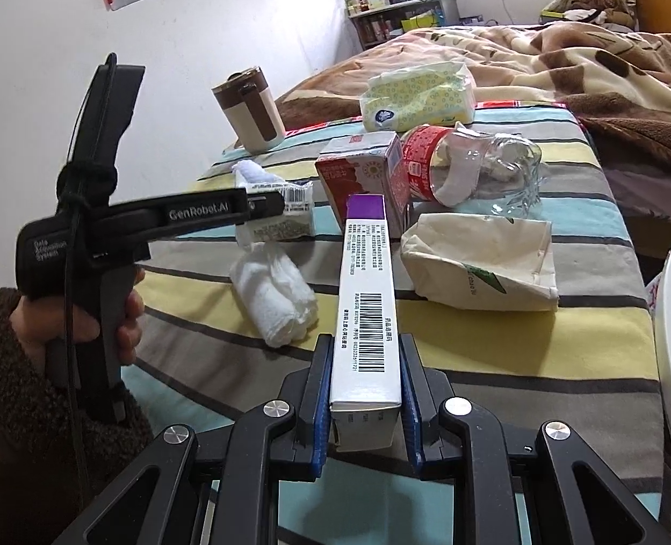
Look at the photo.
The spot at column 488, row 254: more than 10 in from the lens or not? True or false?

False

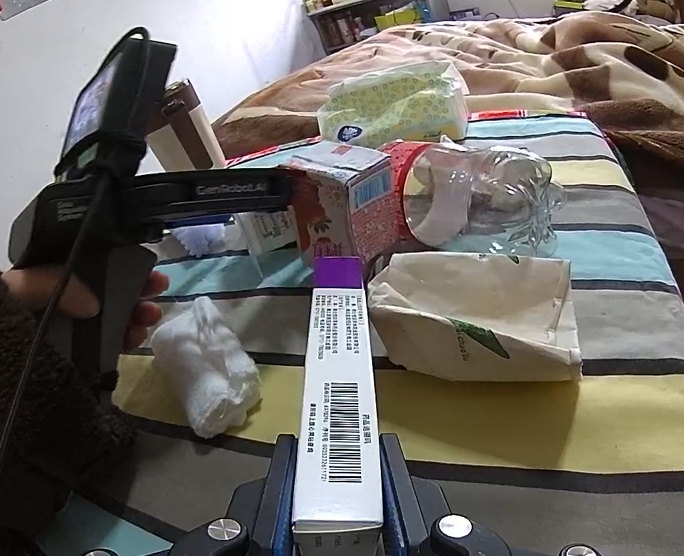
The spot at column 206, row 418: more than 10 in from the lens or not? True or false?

False

